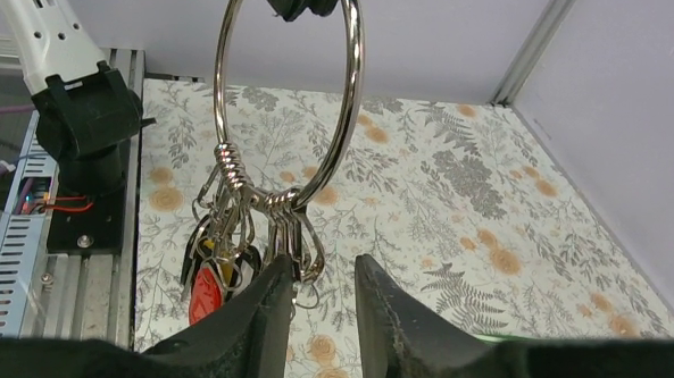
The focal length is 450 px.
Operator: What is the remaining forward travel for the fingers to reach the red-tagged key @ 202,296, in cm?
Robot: 1.4
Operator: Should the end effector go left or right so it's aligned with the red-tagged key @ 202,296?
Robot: left
